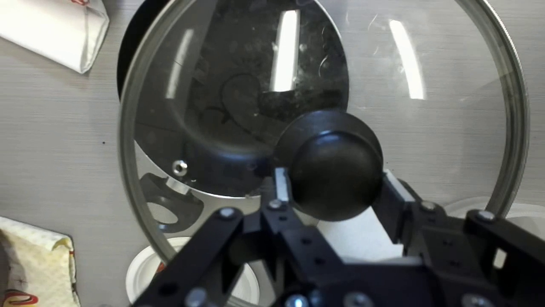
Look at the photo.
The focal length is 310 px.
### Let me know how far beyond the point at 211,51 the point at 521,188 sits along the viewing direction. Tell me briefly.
Depth difference is 0.264 meters.

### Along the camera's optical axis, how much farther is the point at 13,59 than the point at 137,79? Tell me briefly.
Estimated 0.220 meters.

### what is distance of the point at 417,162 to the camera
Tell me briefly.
Around 0.449 meters.

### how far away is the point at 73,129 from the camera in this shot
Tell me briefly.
Maybe 0.446 meters.

